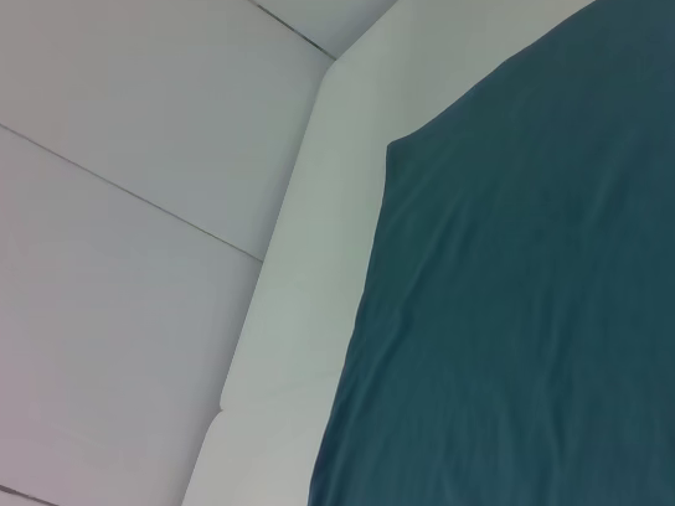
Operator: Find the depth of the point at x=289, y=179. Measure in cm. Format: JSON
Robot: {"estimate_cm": 114.7}
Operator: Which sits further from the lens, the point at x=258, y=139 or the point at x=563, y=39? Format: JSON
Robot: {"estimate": "point at x=258, y=139"}
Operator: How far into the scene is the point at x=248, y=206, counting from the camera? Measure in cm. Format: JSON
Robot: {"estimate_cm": 109.7}
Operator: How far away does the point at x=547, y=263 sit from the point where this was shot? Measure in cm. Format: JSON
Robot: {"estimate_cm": 51.6}
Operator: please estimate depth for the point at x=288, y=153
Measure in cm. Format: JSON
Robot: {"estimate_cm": 115.9}
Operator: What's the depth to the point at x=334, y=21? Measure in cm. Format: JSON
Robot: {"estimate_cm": 116.7}
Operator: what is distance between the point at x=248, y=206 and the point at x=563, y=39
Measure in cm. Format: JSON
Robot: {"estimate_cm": 57.2}
